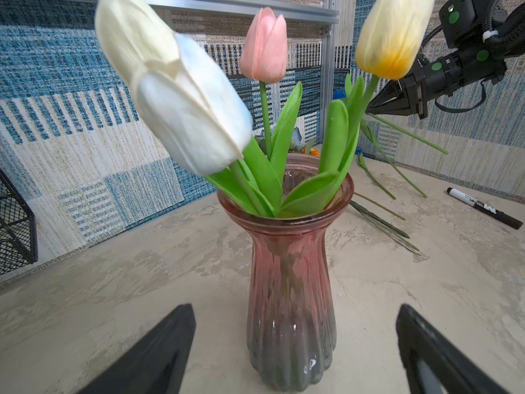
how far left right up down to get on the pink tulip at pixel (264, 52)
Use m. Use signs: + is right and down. (-0.021, -0.099)
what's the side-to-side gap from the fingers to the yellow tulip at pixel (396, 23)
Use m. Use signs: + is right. +0.051
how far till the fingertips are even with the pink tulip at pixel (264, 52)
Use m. 0.116
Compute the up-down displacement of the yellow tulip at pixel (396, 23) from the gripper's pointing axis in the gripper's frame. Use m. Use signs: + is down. -0.108
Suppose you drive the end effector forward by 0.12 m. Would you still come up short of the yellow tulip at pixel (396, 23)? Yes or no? No
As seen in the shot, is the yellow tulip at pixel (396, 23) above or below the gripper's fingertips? Above
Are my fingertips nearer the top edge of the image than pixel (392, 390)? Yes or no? Yes
